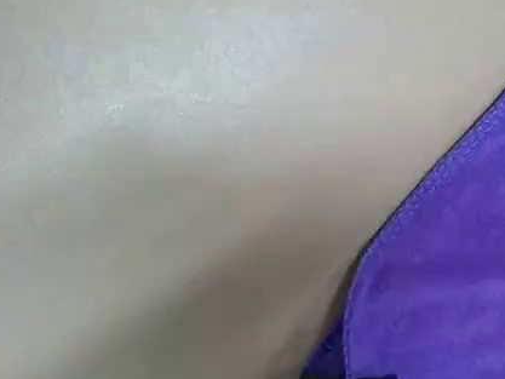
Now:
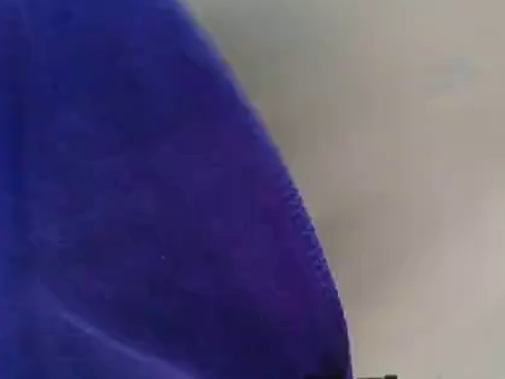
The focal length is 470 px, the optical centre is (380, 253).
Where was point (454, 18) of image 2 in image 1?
out of view
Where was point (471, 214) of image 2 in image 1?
out of view
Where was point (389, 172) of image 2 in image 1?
out of view
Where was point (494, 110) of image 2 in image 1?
out of view
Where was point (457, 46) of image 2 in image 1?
out of view
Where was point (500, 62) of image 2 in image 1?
out of view
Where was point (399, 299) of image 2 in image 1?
out of view
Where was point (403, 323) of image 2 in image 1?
out of view
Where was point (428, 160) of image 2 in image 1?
out of view
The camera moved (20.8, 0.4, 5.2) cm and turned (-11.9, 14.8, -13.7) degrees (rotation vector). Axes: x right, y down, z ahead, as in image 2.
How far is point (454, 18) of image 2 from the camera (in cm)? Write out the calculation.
In image 1: out of view, so can't triangulate
Estimated depth: about 25.4 cm
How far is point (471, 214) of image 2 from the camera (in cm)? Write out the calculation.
In image 1: out of view, so can't triangulate
Estimated depth: about 33.0 cm
